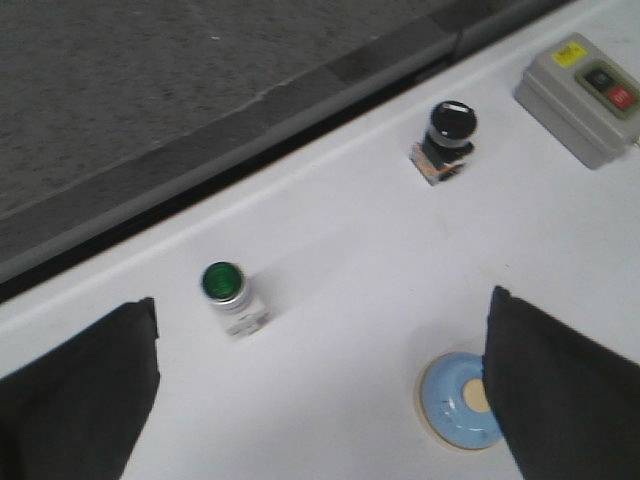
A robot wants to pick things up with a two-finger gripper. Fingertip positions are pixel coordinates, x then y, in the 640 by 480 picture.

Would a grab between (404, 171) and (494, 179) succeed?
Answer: No

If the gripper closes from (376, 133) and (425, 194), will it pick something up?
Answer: No

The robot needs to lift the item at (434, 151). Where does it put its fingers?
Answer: [[410, 126], [485, 157]]

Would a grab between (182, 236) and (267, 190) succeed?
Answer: No

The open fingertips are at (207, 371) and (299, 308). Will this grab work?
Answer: No

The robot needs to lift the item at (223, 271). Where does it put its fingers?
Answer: [[194, 315], [267, 284]]

